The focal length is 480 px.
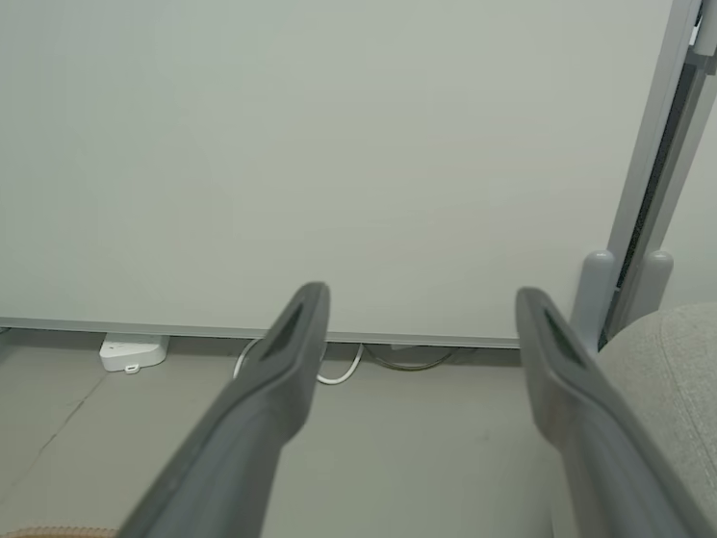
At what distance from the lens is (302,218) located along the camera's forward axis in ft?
2.05

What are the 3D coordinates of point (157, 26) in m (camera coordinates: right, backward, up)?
(-0.210, -0.522, 0.255)

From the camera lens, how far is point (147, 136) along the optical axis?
593 mm

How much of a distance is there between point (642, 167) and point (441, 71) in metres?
0.26

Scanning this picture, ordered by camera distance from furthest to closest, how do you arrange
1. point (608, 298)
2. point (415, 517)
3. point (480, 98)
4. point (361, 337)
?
1. point (361, 337)
2. point (608, 298)
3. point (415, 517)
4. point (480, 98)

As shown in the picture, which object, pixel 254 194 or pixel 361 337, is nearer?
pixel 254 194

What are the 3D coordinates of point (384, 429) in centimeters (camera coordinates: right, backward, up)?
(3.7, -66.6, -22.8)

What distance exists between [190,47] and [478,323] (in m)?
0.50

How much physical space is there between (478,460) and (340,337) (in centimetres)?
26.8

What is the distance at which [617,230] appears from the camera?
0.57m

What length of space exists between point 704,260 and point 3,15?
0.88 metres

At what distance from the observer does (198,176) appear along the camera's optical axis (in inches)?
24.15

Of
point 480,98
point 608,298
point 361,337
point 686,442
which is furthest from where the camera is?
point 361,337

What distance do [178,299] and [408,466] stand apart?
40.9 cm

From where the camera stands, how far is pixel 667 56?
450 millimetres

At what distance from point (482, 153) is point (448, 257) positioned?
0.15m

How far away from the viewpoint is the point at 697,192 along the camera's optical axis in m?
0.52

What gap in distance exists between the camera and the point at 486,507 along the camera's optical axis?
21.95 inches

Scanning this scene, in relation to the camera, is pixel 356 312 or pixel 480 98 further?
pixel 356 312

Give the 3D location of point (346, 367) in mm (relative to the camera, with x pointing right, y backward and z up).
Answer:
(-18, -773, -160)

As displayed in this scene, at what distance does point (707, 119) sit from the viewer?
0.47m

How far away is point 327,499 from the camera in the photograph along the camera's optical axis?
0.59 meters

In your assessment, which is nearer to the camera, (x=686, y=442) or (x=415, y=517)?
(x=686, y=442)
